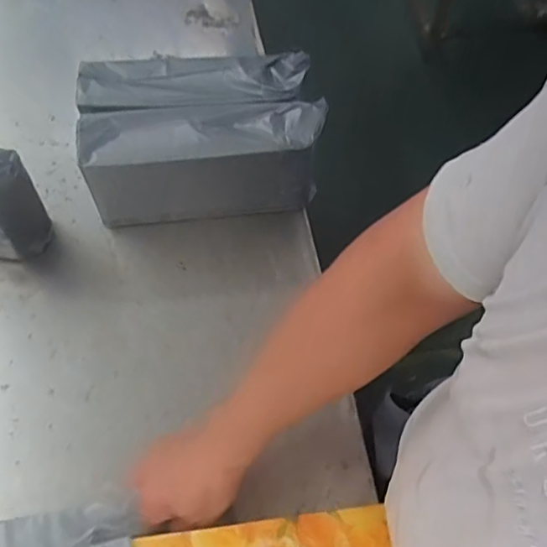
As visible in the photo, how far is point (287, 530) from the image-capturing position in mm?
534

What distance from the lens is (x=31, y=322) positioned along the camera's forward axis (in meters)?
0.73

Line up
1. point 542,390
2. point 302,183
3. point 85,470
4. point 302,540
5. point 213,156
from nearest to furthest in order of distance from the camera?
point 542,390 < point 302,540 < point 85,470 < point 213,156 < point 302,183

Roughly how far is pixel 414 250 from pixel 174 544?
34.9 centimetres

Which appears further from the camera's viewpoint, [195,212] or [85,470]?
[195,212]

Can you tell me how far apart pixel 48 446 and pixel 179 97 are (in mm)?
469

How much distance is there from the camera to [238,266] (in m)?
0.78

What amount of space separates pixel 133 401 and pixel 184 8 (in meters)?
0.76

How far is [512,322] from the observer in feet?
0.89

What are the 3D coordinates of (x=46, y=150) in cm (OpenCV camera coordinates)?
(-35.6, -19.3, 88.5)

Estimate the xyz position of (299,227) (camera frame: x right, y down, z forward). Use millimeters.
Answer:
(37, -65, 807)

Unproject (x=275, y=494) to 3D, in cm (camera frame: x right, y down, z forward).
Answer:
(0.2, 24.9, 63.5)

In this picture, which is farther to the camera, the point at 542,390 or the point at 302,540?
the point at 302,540

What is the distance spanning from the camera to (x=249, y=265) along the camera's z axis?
0.78m

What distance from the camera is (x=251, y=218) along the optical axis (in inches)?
31.85

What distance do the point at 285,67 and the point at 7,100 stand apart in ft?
1.60

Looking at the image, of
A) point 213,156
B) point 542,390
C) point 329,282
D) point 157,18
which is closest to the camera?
point 542,390

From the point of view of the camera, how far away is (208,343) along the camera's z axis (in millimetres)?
720

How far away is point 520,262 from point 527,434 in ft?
0.27

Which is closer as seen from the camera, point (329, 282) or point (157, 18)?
point (329, 282)

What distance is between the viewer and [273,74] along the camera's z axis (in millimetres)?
780

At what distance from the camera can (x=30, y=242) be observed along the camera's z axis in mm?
775

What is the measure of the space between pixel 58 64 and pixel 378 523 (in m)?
0.92
